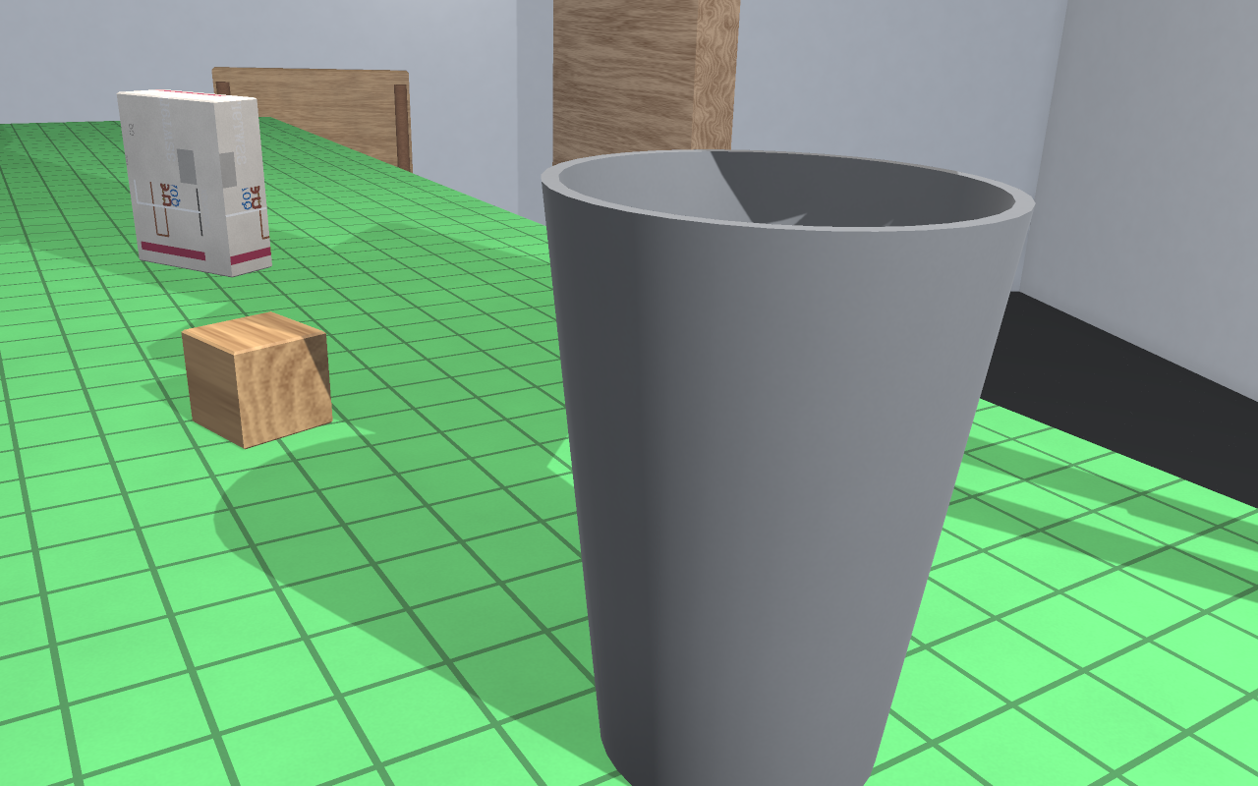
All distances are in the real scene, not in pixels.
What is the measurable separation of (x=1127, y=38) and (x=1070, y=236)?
0.687m

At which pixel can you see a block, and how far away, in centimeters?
(257, 378), 33.6 centimeters

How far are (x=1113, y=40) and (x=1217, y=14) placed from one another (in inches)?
17.94

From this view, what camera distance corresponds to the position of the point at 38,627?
0.795 feet

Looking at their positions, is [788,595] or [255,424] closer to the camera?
[788,595]

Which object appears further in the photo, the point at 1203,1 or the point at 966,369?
the point at 1203,1

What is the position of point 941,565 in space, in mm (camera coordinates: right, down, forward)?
(85, 47, 283)

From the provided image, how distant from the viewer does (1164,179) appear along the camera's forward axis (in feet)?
10.725

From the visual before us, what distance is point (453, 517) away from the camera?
0.300 metres

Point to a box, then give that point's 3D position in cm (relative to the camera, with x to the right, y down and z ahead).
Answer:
[197,180], at (-22.2, -11.0, 53.3)

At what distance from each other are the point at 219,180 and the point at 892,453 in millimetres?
459

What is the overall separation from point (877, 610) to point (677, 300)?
0.216ft

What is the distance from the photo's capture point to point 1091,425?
2.738m

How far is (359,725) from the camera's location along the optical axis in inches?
8.40

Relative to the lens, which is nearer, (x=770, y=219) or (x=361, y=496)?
(x=770, y=219)

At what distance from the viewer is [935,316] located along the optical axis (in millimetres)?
149

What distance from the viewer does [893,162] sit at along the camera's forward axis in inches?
8.05

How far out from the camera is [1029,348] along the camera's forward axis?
3364 millimetres

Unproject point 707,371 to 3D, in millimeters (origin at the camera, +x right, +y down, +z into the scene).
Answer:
(11, -3, 151)
